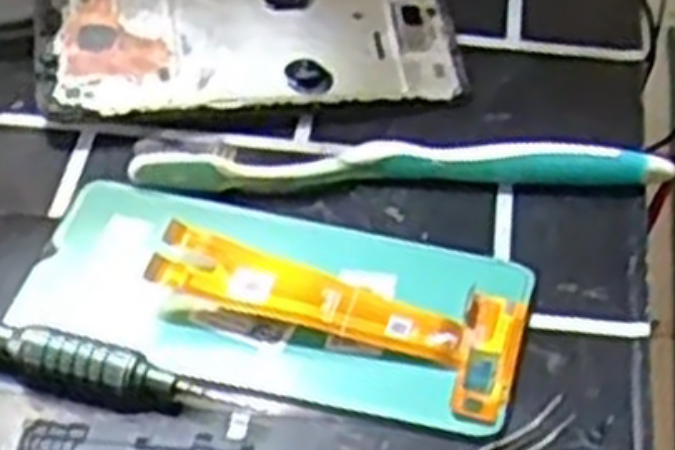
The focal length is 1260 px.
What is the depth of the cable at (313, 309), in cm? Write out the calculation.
Endpoints: (145, 275), (518, 363)
Actual size ≈ 12.1 cm
Size in the image = √((518 − 145)² + (363 − 275)²) = 383 px
Depth = focal length × actual size / size in the image = 1260 × 12.1 / 383 = 39.8 cm
